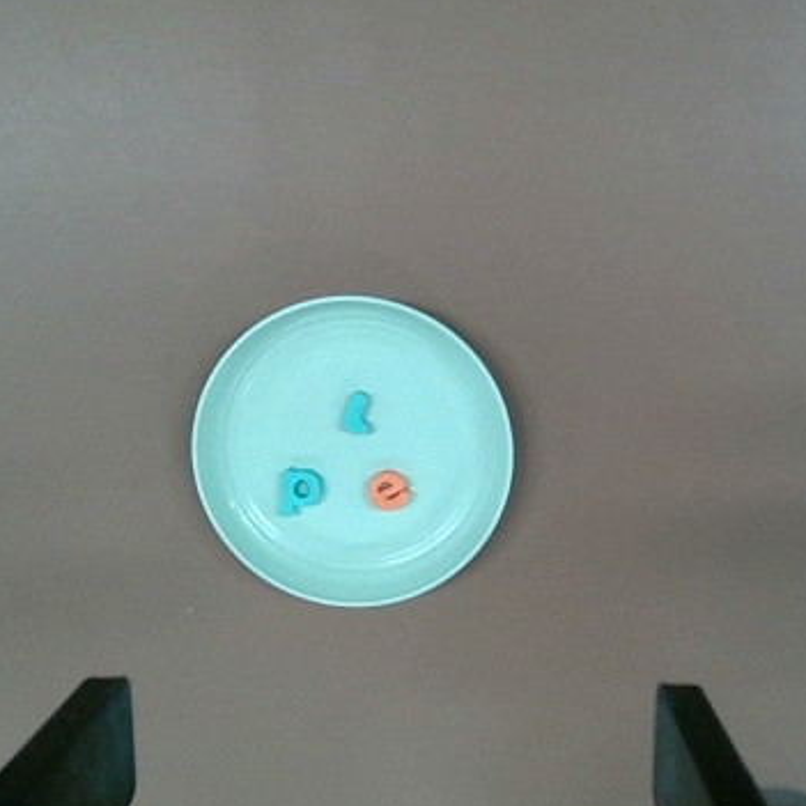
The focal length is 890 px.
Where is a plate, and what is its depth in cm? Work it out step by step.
Location: (350, 444)
Edges: (191, 451), (513, 451)
Apparent span = 513 − 191 = 322 px
Real span ≈ 20.0 cm
Depth = focal length × real span / apparent span = 890 × 20.0 / 322 = 55.3 cm
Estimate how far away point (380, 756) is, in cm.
61.4
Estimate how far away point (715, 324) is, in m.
0.556
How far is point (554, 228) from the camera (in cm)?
54.7
